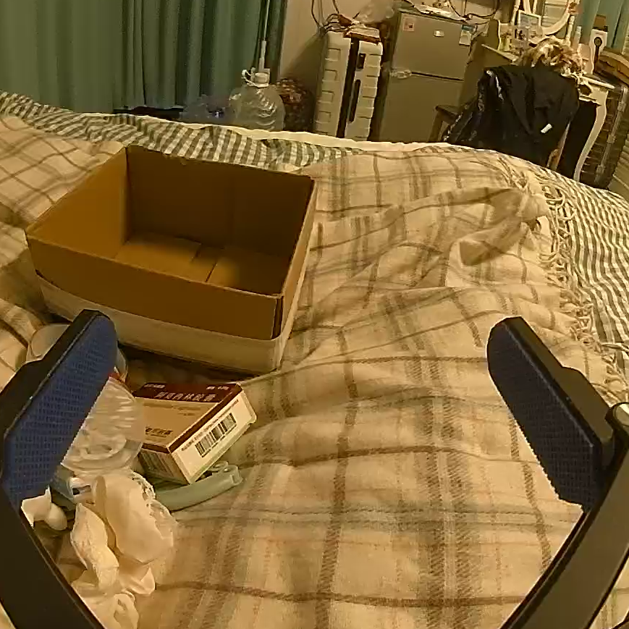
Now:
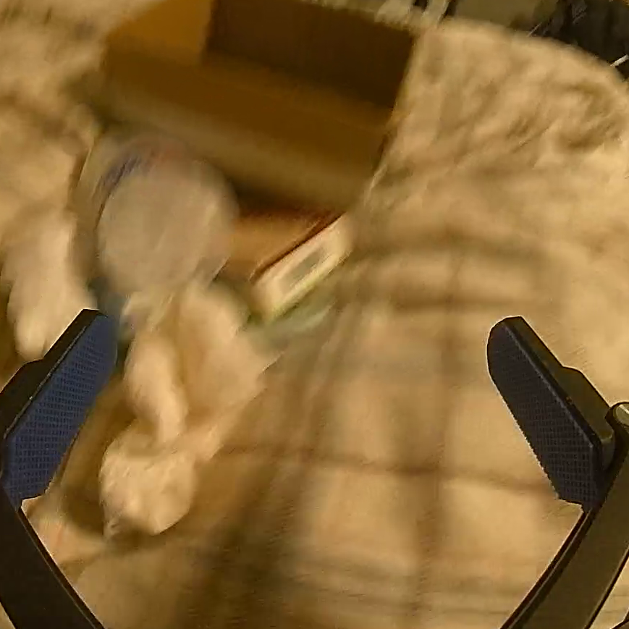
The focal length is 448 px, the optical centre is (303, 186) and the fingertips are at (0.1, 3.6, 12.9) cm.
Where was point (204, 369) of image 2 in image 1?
[128, 533]
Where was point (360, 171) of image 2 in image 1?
[262, 339]
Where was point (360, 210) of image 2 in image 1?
[270, 370]
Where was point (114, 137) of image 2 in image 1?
[49, 325]
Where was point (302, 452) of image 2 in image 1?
[217, 587]
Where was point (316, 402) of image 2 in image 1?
[227, 548]
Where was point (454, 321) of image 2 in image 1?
[345, 471]
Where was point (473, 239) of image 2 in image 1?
[372, 387]
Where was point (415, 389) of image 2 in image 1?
[309, 531]
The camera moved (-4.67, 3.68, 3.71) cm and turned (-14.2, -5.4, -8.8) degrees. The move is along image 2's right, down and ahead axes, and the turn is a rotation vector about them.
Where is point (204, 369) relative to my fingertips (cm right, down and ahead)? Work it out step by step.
Match in image 1: (128, 533)
Lens distortion: too large to triangulate
Depth ≈ 14.2 cm
Right of the camera ≈ -3.4 cm
Down from the camera ≈ 6.3 cm
Offset = (right, down, depth) - fingertips = (-3.4, 6.3, 14.2) - (0.1, 3.6, 12.9) = (-3.5, 2.7, 1.3) cm
Between the fingers? no
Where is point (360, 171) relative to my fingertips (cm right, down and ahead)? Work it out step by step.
Match in image 1: (262, 339)
Lens distortion: small
Corrected for the turn = (262, 339) rotated by (14.2, 5.4, 8.8) degrees = (292, 218)
Shift in x = 292 - 360 = -68 px
Pixels from centre = 292 - 303 = -11 px
Depth = (focal length * move right - pixels from centre * move ahead) / shift = (448 * (-4.67) - (-11) * 3.71) / (-68) = (-2092.16 - (-40.81)) / (-68) = -2051.35 / (-68) = 30.2 cm
Right of the camera = (x - centre x) * depth / focal length = (360 - 303) * 30.2 / 448 = 3.8 cm
Down from the camera = (y - centre y) * depth / focal length = (171 - 186) * 30.2 / 448 = -1.0 cm
Offset = (right, down, depth) - fingertips = (3.8, -1.0, 30.2) - (0.1, 3.6, 12.9) = (3.7, -4.6, 17.3) cm
Between the fingers? no
